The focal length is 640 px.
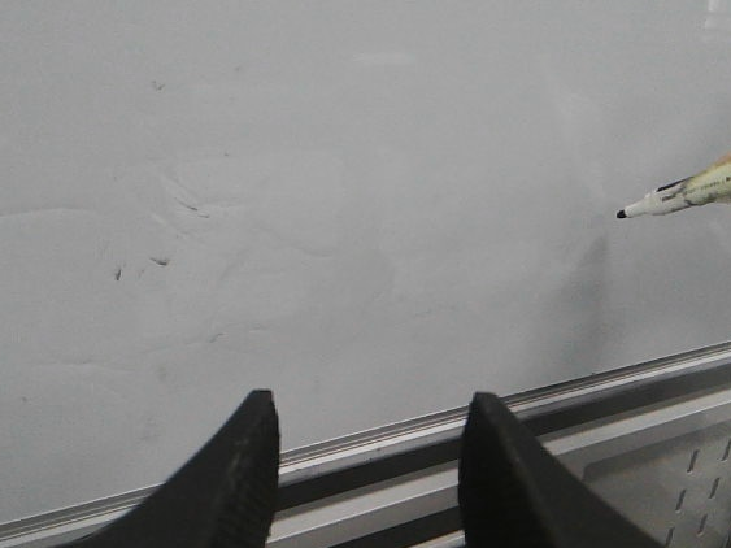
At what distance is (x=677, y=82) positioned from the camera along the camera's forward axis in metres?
0.344

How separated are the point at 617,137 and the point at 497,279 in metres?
0.100

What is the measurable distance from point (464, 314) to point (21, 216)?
0.218 m

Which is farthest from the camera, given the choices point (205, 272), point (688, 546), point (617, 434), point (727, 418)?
point (688, 546)

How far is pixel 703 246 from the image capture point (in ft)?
1.341

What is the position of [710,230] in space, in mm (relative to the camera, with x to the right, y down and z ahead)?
(219, -28, 405)

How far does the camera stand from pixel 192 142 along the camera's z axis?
0.861 ft

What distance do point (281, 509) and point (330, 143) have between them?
216 millimetres

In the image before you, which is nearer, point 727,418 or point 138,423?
point 138,423

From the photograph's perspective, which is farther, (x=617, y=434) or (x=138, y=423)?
(x=617, y=434)

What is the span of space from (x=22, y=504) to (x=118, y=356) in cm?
8.3

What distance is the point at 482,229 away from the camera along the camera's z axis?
0.335m

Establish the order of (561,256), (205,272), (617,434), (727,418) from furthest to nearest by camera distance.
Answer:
(727,418), (617,434), (561,256), (205,272)

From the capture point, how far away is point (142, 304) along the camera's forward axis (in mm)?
282

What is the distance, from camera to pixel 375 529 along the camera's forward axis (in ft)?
1.285

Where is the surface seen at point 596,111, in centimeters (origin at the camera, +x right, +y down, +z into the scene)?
(12.1, -8.5, 33.2)

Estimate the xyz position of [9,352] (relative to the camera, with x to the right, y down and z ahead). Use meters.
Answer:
(-0.146, 0.032, 0.269)

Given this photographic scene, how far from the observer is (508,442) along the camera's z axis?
0.092m

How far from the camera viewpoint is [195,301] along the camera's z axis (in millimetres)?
291

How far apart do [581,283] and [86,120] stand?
27.7 cm

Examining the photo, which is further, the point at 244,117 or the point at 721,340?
the point at 721,340

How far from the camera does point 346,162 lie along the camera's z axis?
29.1cm

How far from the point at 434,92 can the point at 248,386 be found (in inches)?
6.59
